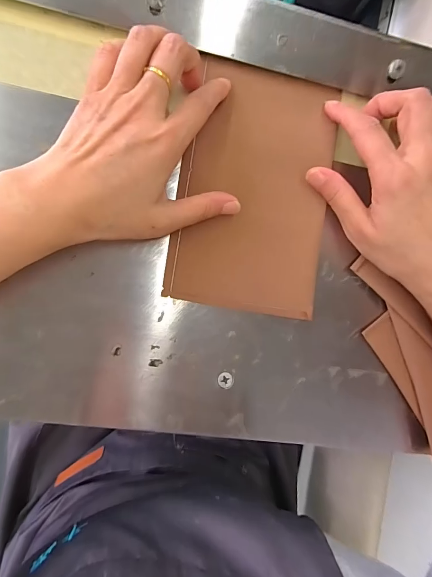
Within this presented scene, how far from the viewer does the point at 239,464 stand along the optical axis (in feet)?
1.45

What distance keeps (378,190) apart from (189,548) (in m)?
0.26

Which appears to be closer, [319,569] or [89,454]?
[319,569]

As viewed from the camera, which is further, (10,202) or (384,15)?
(384,15)

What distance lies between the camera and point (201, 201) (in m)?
0.22

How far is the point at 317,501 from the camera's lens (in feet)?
1.69

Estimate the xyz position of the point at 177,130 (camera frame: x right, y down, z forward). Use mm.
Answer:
(-24, -96, 199)

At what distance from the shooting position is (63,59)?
0.717 feet

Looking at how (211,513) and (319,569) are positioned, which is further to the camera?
(211,513)

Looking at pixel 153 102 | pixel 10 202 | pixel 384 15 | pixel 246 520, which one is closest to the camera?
pixel 10 202

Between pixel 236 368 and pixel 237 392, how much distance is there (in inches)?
0.69

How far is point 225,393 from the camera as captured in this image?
0.826 feet

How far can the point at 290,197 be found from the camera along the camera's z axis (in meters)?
0.26

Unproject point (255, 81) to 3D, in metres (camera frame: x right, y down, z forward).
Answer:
(0.030, -0.157, 0.253)

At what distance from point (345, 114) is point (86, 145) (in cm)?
18.3

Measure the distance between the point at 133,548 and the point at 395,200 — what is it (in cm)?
27.0

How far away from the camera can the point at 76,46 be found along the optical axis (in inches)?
8.66

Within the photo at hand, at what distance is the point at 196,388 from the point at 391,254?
0.17 m

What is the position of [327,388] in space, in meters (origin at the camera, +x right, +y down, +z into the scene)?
(0.086, 0.077, 0.270)

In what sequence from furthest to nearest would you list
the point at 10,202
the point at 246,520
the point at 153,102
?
the point at 246,520, the point at 153,102, the point at 10,202

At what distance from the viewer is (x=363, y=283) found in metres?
0.27

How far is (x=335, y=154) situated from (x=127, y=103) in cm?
16.5

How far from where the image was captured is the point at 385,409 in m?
0.28
